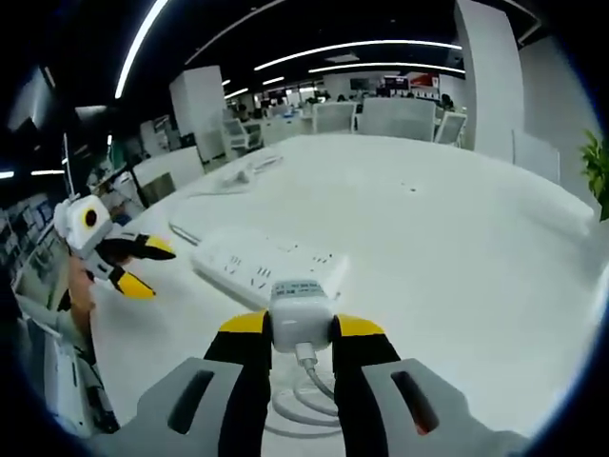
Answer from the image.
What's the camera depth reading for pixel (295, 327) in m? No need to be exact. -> approx. 0.1 meters
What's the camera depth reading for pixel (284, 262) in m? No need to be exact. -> approx. 0.2 meters
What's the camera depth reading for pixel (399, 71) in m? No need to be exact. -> approx. 3.1 meters
